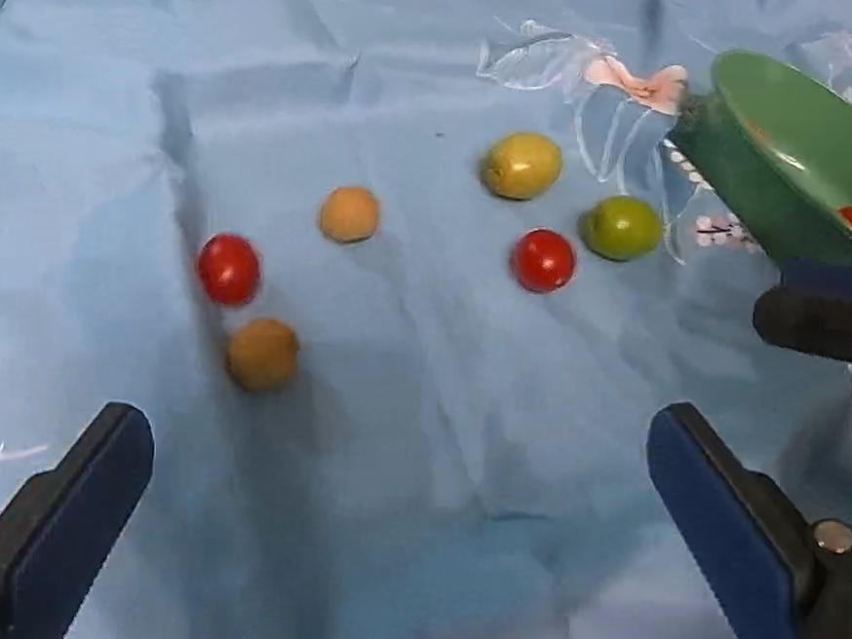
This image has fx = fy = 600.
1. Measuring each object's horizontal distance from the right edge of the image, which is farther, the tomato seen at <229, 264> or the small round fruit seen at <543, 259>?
the tomato
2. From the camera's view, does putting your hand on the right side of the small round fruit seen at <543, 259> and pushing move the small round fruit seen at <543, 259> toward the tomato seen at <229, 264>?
yes
